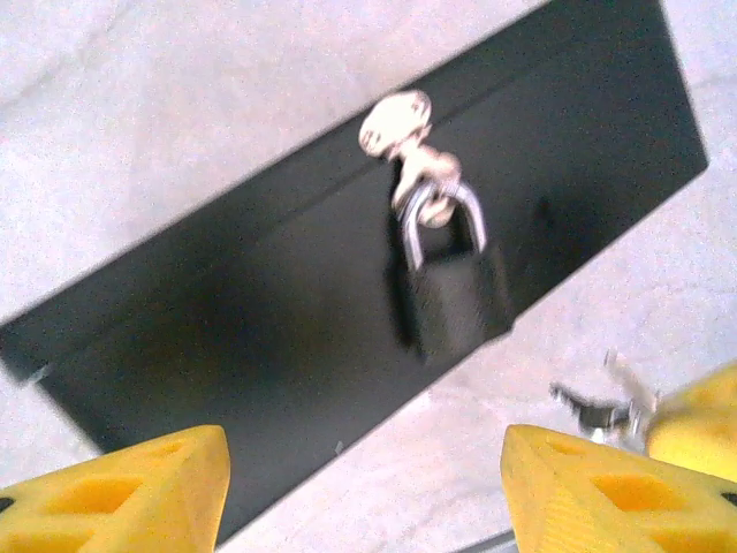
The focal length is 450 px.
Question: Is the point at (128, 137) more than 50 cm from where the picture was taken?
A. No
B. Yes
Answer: A

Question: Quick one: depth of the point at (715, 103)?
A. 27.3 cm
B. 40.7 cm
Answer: B

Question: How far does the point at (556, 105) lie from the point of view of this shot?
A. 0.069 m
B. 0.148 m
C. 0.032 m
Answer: B

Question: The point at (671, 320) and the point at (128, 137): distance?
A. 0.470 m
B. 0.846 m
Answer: A

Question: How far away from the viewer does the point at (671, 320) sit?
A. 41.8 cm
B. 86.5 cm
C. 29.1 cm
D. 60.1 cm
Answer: A

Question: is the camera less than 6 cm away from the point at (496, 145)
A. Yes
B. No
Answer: B

